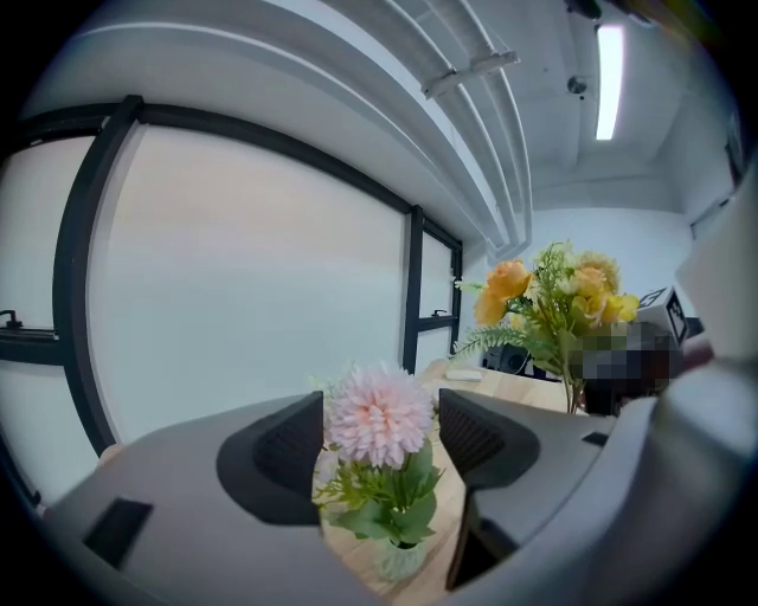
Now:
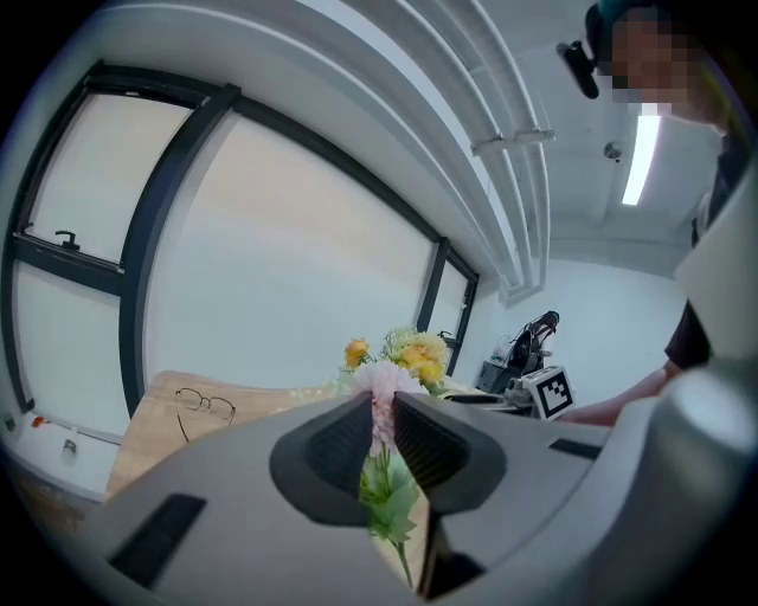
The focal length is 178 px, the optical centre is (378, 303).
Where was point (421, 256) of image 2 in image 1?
[393, 232]
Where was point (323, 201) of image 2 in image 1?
[257, 191]
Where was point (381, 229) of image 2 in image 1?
[338, 209]
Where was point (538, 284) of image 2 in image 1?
[524, 240]
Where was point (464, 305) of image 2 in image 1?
[453, 277]
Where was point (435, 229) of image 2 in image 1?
[403, 198]
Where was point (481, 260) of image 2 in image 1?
[461, 224]
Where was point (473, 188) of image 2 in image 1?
[436, 142]
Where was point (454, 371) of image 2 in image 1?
[456, 349]
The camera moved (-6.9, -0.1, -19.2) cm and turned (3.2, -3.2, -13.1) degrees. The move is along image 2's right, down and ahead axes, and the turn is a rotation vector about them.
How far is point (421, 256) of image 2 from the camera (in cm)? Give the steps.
Match in image 1: (393, 232)
Lens distortion: small
Without the rotation = (393, 232) rotated by (-3.2, 3.2, 13.1) degrees = (417, 249)
Parallax in y = 249 - 256 = -7 px, too small to triangulate
Depth by eye ≈ 139.1 cm
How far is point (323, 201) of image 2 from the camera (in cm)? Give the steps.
Match in image 1: (257, 191)
Lens distortion: too large to triangulate
Depth by eye ≈ 83.4 cm
